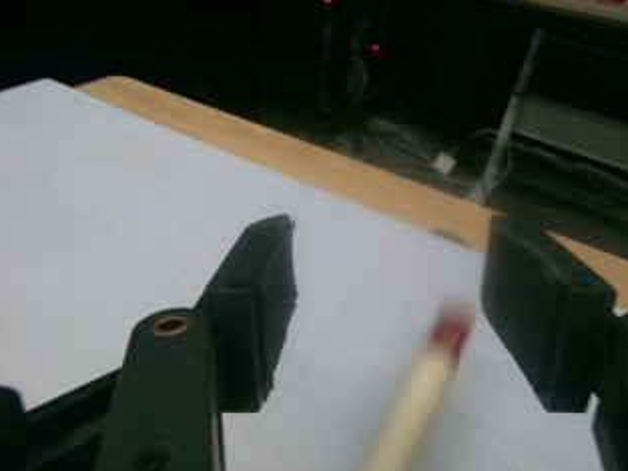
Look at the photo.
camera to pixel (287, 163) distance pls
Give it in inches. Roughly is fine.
About 19 in.

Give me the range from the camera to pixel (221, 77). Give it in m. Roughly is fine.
About 1.59 m.

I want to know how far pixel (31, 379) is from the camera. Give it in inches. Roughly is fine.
About 10 in.

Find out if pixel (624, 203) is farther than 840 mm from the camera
Yes.

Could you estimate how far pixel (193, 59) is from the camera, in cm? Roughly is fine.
About 153 cm.

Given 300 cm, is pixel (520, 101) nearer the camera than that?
Yes.

